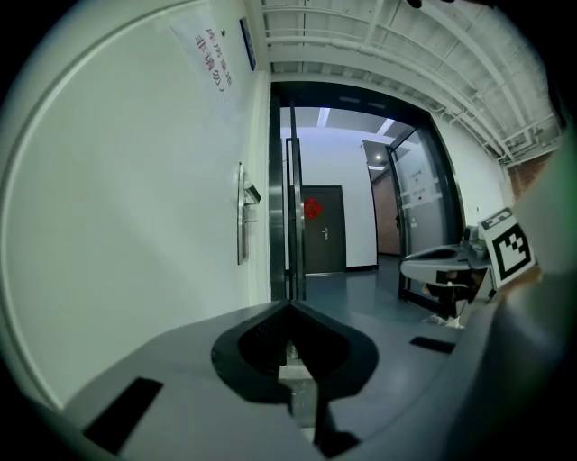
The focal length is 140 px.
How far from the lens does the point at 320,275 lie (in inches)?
129.29

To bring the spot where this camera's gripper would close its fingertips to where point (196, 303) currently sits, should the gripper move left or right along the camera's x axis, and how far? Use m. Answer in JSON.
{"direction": "left", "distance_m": 0.161}

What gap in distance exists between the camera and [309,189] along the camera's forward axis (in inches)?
138.68

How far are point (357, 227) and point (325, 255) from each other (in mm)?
1143

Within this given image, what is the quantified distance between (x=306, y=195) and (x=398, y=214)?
90.47 inches

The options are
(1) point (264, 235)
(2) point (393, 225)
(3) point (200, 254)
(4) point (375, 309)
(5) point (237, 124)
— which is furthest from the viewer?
(2) point (393, 225)

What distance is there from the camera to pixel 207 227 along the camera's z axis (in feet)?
0.811

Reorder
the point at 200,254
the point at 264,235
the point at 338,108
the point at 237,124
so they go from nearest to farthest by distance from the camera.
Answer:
1. the point at 200,254
2. the point at 237,124
3. the point at 264,235
4. the point at 338,108

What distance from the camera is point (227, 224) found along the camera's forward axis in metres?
0.335

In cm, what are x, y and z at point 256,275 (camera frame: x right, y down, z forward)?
(-11.2, 16.3, 47.3)

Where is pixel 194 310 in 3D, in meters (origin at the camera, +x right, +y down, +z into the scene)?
(-0.153, 0.131, 0.179)

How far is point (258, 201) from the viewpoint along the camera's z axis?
42.6cm

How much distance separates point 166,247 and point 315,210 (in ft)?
11.432

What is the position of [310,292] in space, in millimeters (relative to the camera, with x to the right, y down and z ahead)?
(395, 1054, 2203)

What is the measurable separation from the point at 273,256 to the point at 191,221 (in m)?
0.586

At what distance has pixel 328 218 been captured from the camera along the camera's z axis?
135.09 inches

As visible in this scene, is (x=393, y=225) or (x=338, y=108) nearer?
(x=338, y=108)

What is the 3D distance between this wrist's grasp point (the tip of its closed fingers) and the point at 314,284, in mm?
2703

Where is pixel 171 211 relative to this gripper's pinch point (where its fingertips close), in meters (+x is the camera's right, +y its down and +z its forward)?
(-0.169, -0.081, 0.045)

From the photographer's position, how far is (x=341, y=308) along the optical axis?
5.092 ft

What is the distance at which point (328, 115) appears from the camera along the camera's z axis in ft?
10.412

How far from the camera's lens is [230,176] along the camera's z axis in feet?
1.143

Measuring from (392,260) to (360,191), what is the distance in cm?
226.9

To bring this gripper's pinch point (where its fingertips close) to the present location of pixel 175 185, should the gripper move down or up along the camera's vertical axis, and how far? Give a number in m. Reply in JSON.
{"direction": "up", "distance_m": 0.120}

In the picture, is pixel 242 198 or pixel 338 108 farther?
pixel 338 108

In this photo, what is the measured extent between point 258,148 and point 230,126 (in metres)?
0.220

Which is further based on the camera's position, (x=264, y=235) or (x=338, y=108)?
(x=338, y=108)
